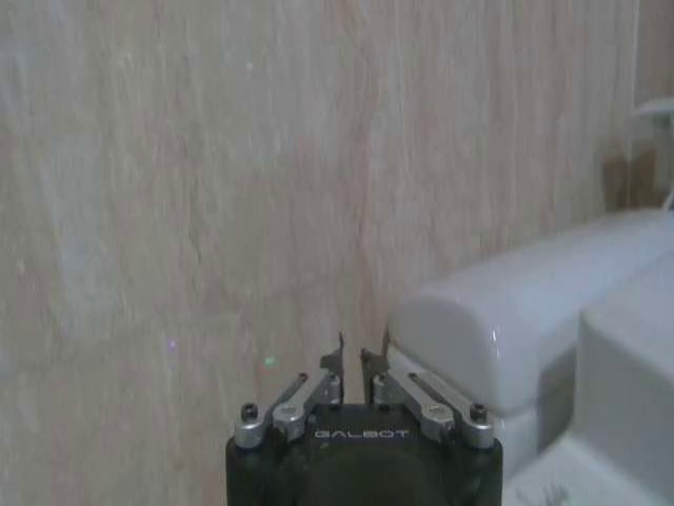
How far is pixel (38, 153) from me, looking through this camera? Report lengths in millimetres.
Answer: around 263 millimetres
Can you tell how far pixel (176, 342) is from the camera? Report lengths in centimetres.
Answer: around 32.6 centimetres
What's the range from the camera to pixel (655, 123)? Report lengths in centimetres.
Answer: around 57.4 centimetres
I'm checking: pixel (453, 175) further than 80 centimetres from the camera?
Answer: no
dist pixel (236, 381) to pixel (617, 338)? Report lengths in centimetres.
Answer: around 31.2 centimetres
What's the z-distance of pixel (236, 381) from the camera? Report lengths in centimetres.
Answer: around 34.0 centimetres
